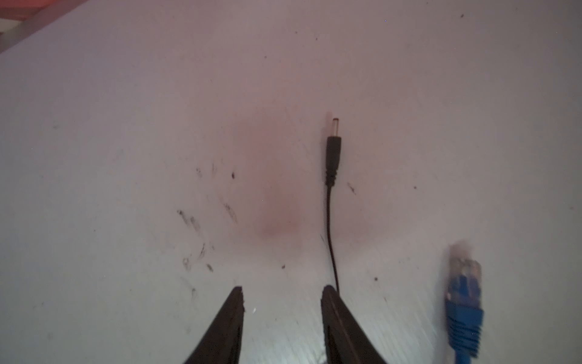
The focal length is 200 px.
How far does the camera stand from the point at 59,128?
13.9cm

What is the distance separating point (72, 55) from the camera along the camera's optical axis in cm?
14.0

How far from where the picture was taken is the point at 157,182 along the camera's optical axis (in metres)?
0.132

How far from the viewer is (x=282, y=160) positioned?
0.410ft

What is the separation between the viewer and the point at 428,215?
0.117m

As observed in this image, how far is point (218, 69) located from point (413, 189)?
138 millimetres

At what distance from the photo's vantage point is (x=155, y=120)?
0.437 feet

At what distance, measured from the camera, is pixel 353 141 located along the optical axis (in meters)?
0.122

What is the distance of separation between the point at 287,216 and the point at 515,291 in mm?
131

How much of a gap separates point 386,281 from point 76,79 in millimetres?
235

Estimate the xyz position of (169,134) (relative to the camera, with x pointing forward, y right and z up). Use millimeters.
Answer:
(132, -71, 28)

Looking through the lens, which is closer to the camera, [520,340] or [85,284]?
[520,340]

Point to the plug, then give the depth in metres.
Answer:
(332,151), 0.119 metres

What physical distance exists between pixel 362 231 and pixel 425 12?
0.127 m

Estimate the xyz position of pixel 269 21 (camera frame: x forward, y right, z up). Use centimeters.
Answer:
(12.9, -0.7, 9.5)

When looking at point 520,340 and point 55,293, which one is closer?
point 520,340

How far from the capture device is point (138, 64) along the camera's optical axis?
136mm

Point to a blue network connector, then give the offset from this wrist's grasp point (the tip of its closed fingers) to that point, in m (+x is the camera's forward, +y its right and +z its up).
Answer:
(464, 299), offset (0.012, 0.098, -0.007)
